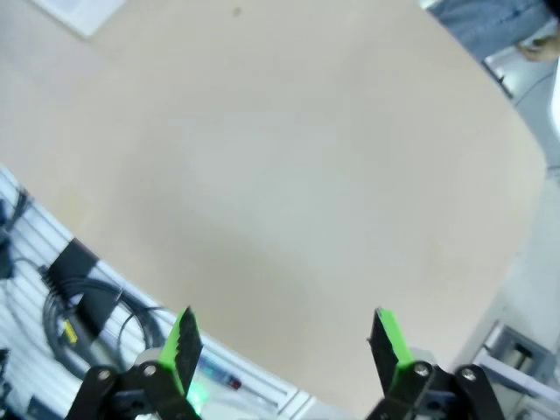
Prompt: How far does the camera sit from the spot at (521, 79)? (in metres) Digits only.
Response: 1.492

Prompt: How far does the camera sit from the spot at (507, 199)? (in metres) Digits only.
Response: 0.449

Prompt: How far does the camera sit from the spot at (358, 75)? (in metres) Digits only.
Response: 0.386

Prompt: How far does the camera sit from the spot at (236, 369)? (in metres) Digits only.
Response: 0.511

Prompt: How far does the camera sit from the spot at (302, 33)? (in metres) Digits only.
Response: 0.369

Prompt: How far does the camera sit from the spot at (279, 84)? (in metres) Digits only.
Response: 0.367

Prompt: Determine whether the spot at (295, 197) is positioned at a distance of less than 0.91 m from the camera.
Response: yes

